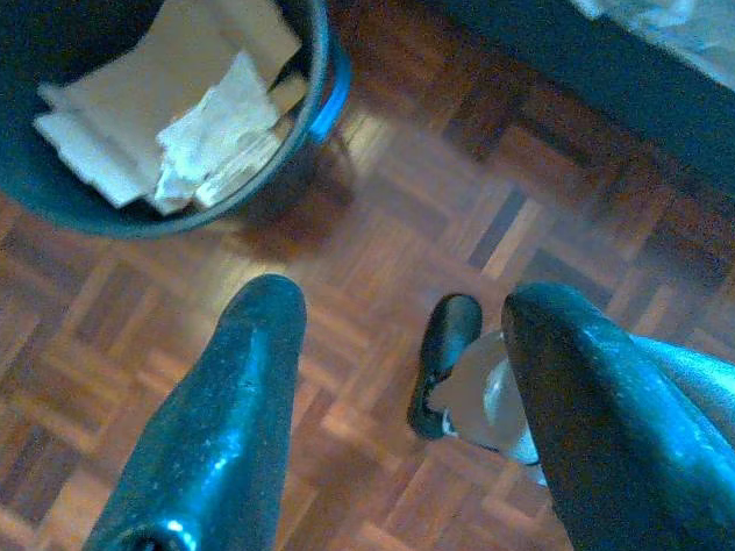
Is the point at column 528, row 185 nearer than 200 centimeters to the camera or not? yes
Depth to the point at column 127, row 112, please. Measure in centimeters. It's 48.9 centimeters away.
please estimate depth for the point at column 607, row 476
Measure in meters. The camera is 0.062 meters from the point at column 607, row 476.
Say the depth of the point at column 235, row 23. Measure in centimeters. Estimated at 47.1 centimeters.
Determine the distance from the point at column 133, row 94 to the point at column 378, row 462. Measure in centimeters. 54.0 centimeters
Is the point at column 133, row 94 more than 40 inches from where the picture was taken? no
